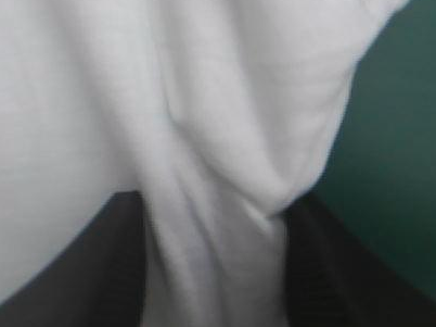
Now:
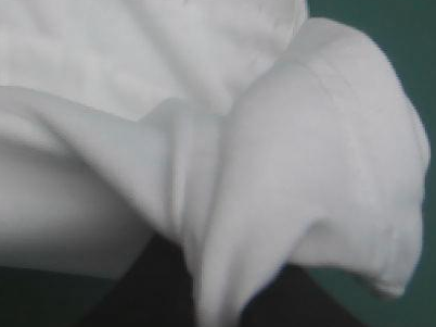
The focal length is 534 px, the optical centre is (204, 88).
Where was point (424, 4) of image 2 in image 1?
out of view
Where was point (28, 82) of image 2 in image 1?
out of view
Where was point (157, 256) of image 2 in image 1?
on the gripper
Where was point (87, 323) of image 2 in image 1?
on the gripper
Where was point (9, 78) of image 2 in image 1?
out of view
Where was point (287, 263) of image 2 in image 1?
on the gripper
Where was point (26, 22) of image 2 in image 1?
out of view
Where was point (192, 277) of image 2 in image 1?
on the gripper
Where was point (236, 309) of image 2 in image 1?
on the gripper
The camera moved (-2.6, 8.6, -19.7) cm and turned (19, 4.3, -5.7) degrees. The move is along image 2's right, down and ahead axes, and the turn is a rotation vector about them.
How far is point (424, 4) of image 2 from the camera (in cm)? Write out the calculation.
Match in image 1: out of view, so can't triangulate
Depth by eye ≈ 31.3 cm
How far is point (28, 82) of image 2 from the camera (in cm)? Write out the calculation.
Match in image 1: out of view, so can't triangulate
Depth by eye ≈ 28.1 cm
